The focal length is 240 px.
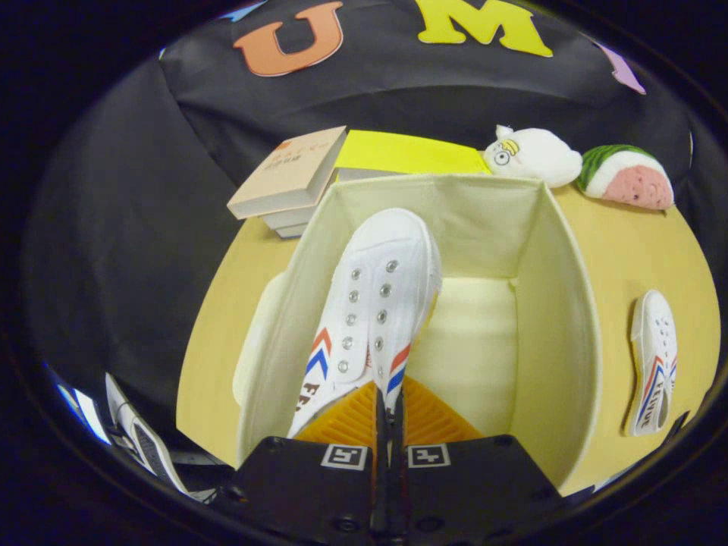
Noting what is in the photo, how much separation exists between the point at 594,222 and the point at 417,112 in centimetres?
49.7

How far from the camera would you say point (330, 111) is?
50.0 centimetres

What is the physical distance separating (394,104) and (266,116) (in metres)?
0.355

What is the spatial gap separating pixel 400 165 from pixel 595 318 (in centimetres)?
33.4

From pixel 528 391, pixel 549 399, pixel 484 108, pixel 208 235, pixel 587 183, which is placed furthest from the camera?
pixel 208 235

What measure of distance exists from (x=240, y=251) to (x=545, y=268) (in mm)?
509

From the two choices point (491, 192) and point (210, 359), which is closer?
point (491, 192)

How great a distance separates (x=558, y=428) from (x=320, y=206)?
25.0 cm

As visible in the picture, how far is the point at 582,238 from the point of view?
0.902ft

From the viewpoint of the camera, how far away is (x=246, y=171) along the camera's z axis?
0.685m

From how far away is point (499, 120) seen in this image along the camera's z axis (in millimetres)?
430

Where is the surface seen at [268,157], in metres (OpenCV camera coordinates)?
(-0.217, -0.290, 0.451)

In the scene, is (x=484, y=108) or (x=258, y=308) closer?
(x=258, y=308)

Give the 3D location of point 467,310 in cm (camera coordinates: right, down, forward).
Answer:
(11.9, 5.0, 26.2)

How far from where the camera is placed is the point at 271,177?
363 mm

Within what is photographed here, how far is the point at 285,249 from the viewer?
1.363 feet

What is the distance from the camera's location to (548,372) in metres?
0.124

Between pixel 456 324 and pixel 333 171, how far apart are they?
307mm

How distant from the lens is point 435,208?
0.670ft

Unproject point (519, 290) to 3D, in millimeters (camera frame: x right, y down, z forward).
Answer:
(174, 22, 236)

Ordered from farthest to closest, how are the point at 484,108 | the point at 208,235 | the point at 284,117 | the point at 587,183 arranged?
1. the point at 208,235
2. the point at 284,117
3. the point at 484,108
4. the point at 587,183

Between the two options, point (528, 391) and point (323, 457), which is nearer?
point (323, 457)

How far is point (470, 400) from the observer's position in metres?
0.199
